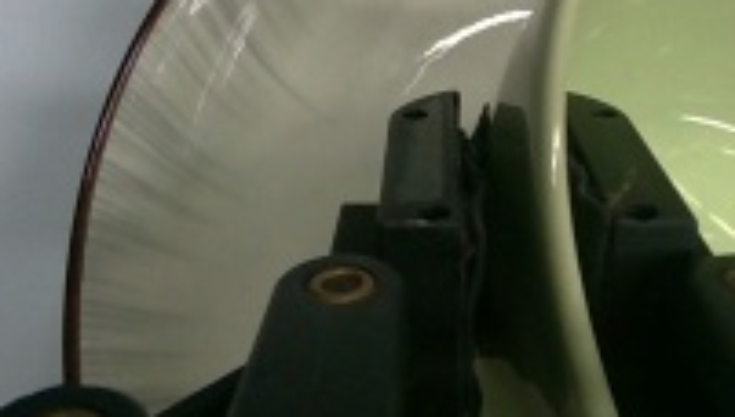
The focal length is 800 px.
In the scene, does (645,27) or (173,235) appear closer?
(173,235)

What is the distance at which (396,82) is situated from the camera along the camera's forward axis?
14.4cm

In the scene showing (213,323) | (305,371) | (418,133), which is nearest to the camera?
(305,371)

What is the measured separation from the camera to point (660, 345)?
75mm

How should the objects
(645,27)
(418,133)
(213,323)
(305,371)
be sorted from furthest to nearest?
1. (645,27)
2. (213,323)
3. (418,133)
4. (305,371)

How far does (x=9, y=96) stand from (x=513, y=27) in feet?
0.299

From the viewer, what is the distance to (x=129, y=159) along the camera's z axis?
0.352 ft

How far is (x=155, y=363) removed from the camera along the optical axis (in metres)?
0.109

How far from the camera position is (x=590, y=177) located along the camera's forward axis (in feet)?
0.280

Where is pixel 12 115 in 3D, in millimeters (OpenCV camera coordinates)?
(-57, -15, 132)

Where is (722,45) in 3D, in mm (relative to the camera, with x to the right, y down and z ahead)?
(74, -34, 158)

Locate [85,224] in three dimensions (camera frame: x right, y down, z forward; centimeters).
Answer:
(-3.4, 0.2, 10.0)

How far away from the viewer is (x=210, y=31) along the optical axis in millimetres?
118

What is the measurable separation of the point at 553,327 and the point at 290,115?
7.0cm

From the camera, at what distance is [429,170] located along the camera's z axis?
88 mm

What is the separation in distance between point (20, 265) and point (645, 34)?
0.118m

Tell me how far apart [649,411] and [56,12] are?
0.114m

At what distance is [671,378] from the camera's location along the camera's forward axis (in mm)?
73

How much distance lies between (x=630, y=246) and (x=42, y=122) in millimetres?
99

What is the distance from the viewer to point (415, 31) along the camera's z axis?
0.146 m

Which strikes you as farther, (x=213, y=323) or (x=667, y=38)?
(x=667, y=38)

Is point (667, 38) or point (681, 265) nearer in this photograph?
point (681, 265)
